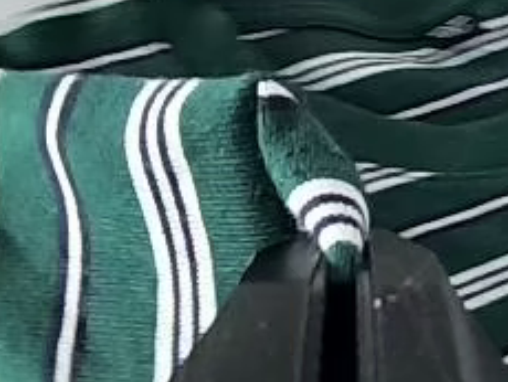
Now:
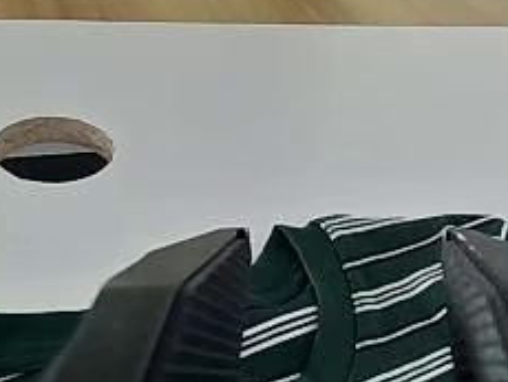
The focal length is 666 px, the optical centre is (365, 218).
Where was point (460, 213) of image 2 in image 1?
out of view
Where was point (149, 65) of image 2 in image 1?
out of view
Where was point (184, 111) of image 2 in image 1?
out of view
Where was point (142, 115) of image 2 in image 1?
out of view
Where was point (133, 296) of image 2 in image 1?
on the gripper
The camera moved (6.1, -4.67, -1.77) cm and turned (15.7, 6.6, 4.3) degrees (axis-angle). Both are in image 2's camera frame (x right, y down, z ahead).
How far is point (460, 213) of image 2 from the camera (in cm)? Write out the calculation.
In image 1: out of view, so can't triangulate
Depth ≈ 34.0 cm
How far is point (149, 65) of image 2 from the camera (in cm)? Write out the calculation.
In image 1: out of view, so can't triangulate
Depth ≈ 37.3 cm
